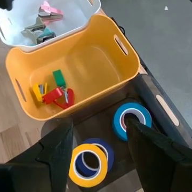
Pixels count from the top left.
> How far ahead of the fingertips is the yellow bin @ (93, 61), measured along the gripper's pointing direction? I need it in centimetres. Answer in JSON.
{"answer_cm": 27.7}
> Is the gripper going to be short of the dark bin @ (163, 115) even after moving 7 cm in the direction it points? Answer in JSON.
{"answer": true}
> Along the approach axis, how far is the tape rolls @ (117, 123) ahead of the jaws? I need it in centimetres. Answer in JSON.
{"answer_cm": 14.8}
